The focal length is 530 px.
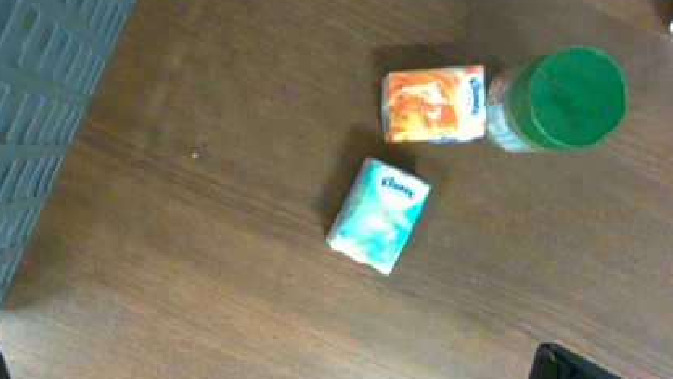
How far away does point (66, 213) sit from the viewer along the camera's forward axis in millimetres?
392

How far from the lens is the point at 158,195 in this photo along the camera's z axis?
1.321 feet

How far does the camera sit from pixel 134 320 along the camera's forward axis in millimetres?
403

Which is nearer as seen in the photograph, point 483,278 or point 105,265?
point 105,265

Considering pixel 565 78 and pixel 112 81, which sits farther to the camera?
pixel 112 81

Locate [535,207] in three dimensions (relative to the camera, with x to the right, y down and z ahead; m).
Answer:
(0.159, 0.015, 0.447)

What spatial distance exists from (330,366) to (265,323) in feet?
0.21

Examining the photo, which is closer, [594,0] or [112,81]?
[112,81]

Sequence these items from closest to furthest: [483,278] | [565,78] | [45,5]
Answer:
1. [45,5]
2. [565,78]
3. [483,278]

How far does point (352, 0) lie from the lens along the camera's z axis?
42.1 cm

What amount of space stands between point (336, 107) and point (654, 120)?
0.860 ft

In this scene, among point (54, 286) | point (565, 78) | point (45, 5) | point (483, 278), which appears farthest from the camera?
point (483, 278)

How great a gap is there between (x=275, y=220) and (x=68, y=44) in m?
0.20

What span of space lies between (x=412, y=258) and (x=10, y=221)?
0.975 feet

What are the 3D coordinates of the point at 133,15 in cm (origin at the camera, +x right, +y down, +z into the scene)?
(-16.0, -13.7, 39.5)

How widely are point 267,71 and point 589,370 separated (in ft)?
1.18

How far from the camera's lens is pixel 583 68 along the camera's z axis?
1.176ft

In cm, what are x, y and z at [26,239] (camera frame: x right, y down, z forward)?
(-23.8, 3.8, 37.6)

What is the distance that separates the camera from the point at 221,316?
413 mm

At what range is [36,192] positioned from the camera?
1.134 ft

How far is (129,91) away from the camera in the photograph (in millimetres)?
397

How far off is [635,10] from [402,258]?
277mm

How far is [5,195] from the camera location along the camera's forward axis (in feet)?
0.94
